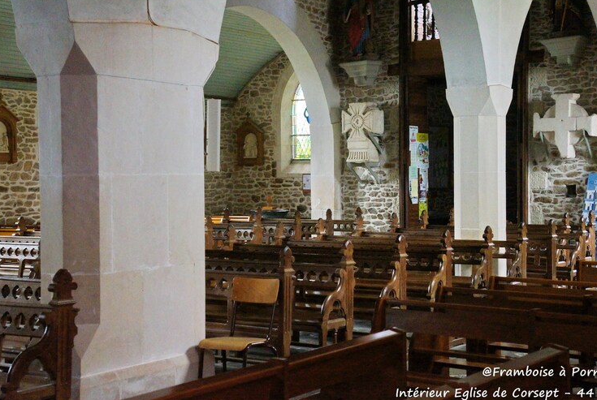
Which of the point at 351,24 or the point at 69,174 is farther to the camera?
the point at 351,24

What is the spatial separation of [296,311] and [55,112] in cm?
292

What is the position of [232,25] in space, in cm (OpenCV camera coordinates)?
(-121, -322, 1498)

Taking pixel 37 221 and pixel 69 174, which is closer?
pixel 69 174

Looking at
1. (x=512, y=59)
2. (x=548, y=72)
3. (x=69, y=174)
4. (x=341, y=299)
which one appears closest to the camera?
(x=69, y=174)

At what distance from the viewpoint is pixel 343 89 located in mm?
15043

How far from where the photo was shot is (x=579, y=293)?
5573 mm

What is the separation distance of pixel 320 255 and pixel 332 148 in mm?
7381

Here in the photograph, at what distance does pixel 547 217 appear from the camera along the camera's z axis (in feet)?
45.0

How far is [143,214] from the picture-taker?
179 inches

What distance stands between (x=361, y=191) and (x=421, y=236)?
190 inches

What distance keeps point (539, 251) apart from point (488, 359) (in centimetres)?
535

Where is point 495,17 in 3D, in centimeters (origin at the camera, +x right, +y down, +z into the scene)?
(230, -214, 953)

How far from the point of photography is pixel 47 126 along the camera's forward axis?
4.40 meters

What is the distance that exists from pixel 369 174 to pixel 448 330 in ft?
33.1

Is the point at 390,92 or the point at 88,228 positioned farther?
the point at 390,92

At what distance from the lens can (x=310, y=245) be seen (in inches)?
334

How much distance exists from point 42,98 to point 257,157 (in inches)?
529

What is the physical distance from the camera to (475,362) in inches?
217

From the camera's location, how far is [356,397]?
12.6 feet

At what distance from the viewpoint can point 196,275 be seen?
4860mm

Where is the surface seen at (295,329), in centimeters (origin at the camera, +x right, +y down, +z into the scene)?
(-3, 101, 635)

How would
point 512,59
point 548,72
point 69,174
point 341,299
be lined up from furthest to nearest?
point 548,72 → point 512,59 → point 341,299 → point 69,174
